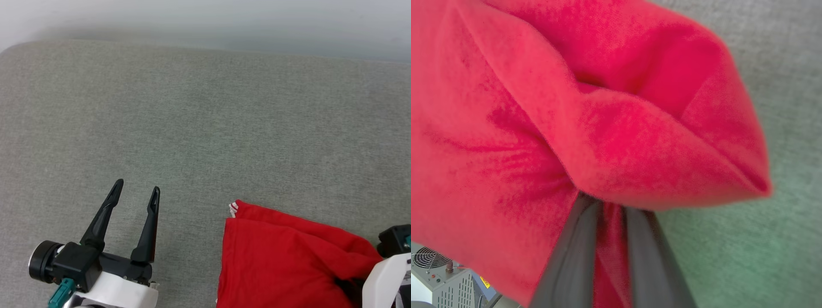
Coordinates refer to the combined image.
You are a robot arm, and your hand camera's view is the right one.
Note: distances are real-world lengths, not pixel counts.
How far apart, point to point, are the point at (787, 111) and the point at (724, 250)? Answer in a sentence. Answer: The 3D distance between the point at (787, 111) and the point at (724, 250) comes to 2.2 inches.
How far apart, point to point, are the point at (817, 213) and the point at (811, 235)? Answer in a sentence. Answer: The 3D distance between the point at (817, 213) and the point at (811, 235) comes to 0.3 inches.
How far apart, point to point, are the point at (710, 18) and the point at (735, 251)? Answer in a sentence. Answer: The 3D distance between the point at (710, 18) and the point at (735, 251) comes to 3.4 inches.
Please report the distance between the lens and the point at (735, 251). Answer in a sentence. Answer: In this image, the depth of the point at (735, 251) is roughly 3.3 inches.
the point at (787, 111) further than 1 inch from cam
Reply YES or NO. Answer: YES.
